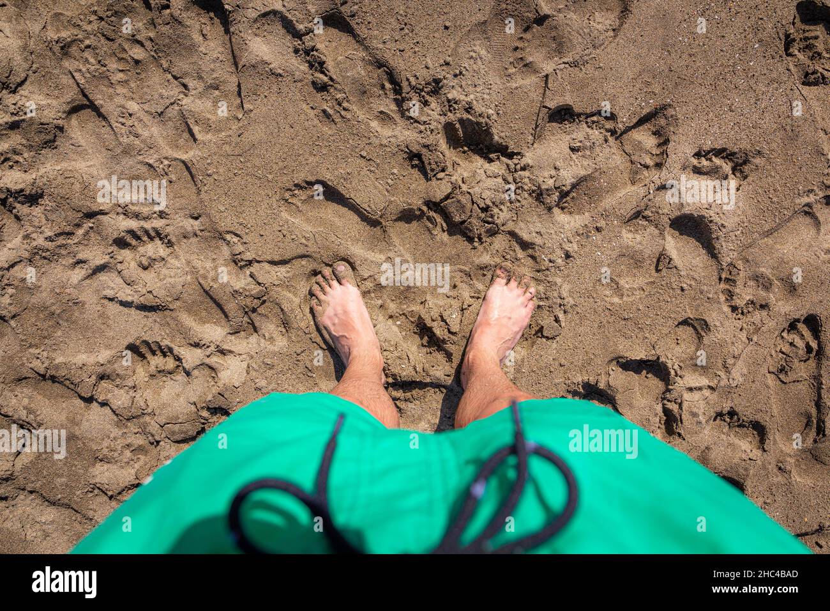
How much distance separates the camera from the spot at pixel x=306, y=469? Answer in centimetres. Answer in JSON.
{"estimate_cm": 30.5}
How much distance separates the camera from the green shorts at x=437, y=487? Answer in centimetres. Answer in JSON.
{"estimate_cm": 30.3}
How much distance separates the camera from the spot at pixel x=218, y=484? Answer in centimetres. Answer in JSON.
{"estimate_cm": 29.9}
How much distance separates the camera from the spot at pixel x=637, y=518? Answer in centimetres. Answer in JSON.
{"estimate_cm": 28.8}
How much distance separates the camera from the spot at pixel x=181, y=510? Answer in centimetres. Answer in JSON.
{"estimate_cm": 29.4}
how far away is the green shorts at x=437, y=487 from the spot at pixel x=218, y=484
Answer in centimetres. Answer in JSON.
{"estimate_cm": 12.5}
